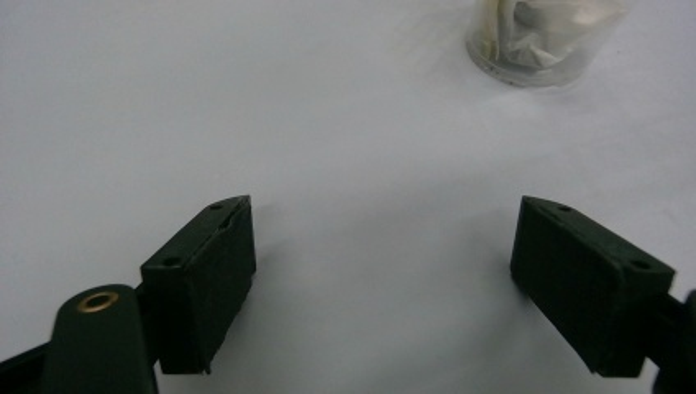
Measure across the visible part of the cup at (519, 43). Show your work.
True size ≈ 5.4 cm
Opposite edges: (467, 43), (601, 43)
Size in the image = 601 - 467 = 134 px
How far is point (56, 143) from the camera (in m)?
0.13
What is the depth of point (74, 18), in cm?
17.3
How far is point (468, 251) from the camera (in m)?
0.11
